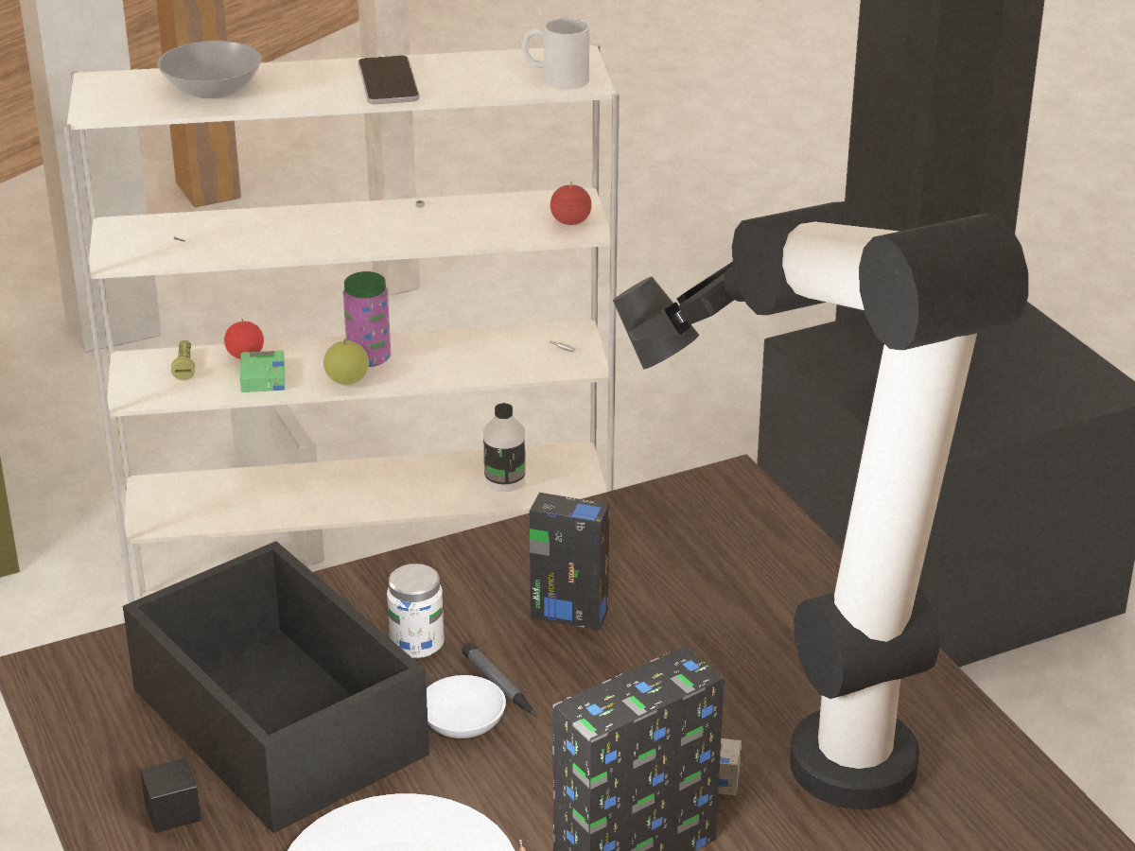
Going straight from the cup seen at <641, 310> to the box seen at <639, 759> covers 0.65 meters.
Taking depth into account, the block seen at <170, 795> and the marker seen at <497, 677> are 0.41 meters apart.
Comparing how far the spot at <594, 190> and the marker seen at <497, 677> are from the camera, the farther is the spot at <594, 190>.
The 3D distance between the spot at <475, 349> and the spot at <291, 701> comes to 1.21 meters.
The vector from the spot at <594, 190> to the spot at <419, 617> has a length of 1.21 meters.
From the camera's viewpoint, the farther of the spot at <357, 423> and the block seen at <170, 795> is the spot at <357, 423>.
